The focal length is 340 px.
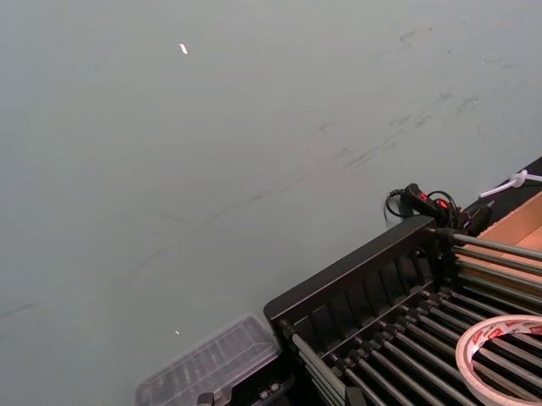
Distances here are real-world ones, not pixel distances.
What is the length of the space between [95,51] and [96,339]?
32.2 centimetres

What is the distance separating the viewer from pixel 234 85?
386mm

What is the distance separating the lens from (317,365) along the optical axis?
285mm

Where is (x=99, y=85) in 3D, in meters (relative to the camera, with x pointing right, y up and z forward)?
(-0.179, 0.121, 0.343)

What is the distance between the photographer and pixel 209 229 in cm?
40.8

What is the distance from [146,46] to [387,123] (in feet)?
1.056

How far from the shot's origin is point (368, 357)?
1.176 ft

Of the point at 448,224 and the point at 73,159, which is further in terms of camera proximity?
the point at 448,224

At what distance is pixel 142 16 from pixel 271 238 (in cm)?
28.8

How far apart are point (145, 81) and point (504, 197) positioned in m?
0.555

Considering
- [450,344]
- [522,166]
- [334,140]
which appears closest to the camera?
[450,344]

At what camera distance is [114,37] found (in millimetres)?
338

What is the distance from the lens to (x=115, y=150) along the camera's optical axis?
0.360 m

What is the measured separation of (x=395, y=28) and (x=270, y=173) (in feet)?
0.850

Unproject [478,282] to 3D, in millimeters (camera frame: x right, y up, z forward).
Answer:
(224, -87, 366)

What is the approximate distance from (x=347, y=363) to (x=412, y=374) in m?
0.066

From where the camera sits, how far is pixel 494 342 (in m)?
0.301

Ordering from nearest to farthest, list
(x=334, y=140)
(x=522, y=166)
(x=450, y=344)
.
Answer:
1. (x=450, y=344)
2. (x=334, y=140)
3. (x=522, y=166)

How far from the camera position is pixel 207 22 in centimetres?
36.2

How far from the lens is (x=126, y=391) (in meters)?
0.416

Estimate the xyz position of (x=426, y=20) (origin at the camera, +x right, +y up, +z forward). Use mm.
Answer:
(211, 253, 460)

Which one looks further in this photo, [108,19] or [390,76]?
[390,76]

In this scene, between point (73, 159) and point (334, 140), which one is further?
point (334, 140)
